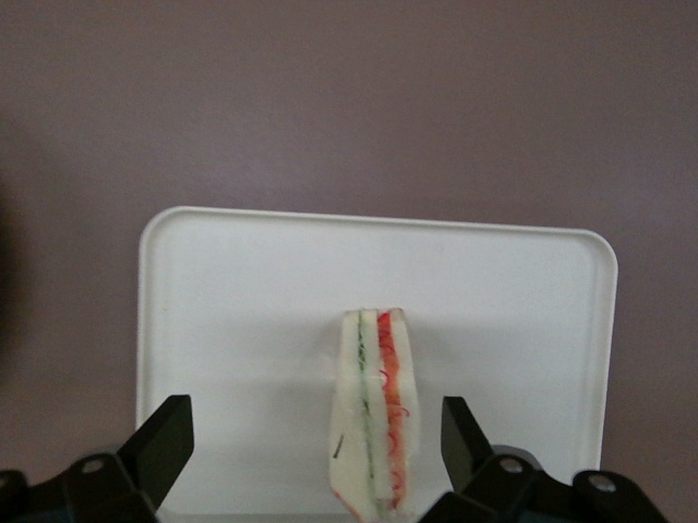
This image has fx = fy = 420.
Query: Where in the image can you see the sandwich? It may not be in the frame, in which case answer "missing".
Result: (374, 425)
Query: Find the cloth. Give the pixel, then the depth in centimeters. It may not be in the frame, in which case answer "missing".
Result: missing
